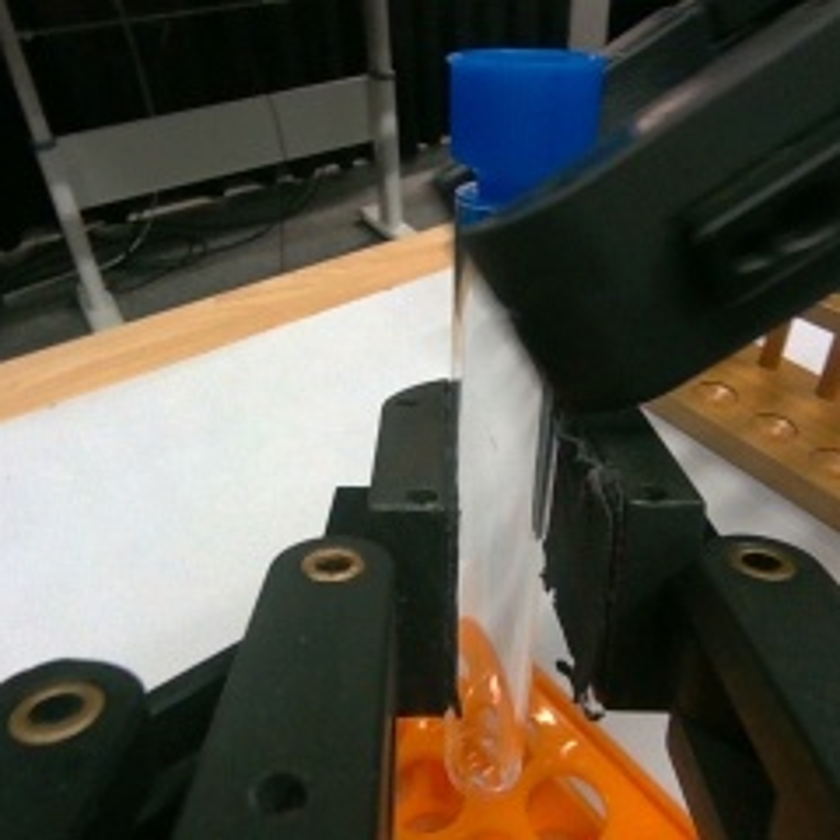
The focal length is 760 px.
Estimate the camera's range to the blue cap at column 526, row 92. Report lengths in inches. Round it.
It's about 3 in away.
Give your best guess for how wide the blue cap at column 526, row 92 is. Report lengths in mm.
I'd estimate 14 mm.
